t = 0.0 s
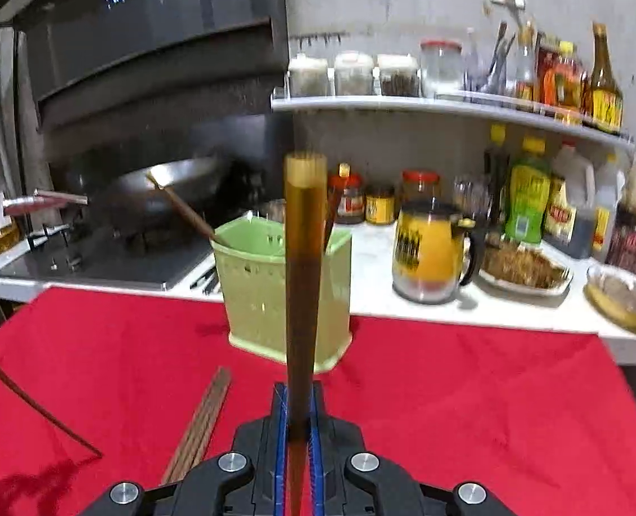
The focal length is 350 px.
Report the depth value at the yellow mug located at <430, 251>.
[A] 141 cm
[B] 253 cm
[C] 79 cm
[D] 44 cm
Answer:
[D] 44 cm
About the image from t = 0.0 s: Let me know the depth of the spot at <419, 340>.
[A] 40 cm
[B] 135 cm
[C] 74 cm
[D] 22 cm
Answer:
[A] 40 cm
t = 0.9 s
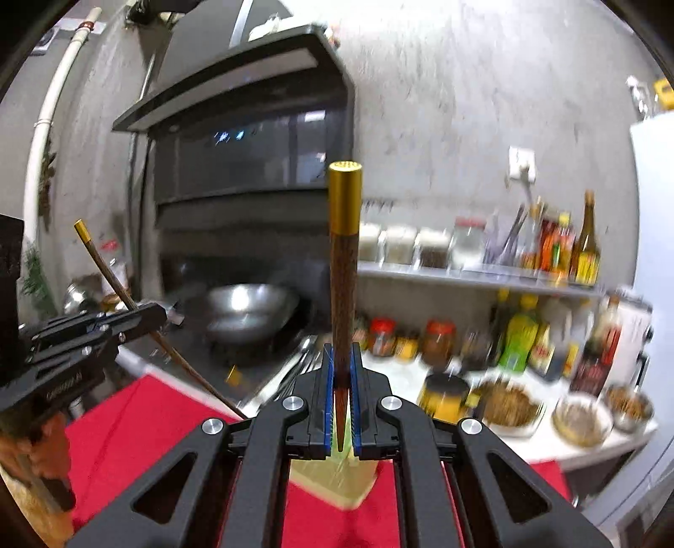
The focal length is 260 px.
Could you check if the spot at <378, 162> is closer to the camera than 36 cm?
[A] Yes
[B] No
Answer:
[B] No
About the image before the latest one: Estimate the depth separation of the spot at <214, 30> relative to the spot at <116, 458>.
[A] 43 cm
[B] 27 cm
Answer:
[A] 43 cm
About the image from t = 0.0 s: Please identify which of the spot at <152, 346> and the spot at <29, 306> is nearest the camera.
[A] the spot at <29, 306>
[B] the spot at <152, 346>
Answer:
[B] the spot at <152, 346>
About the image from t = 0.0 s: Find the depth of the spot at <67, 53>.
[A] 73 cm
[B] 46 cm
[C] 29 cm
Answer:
[A] 73 cm
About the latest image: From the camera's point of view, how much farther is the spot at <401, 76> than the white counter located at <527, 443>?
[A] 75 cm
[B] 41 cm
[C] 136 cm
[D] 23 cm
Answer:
[D] 23 cm
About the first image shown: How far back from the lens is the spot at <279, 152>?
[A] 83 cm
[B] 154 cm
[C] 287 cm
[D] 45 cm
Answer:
[A] 83 cm
